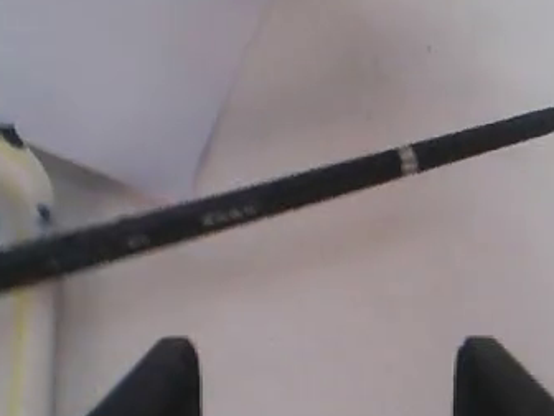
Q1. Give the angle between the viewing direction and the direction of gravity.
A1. 17°

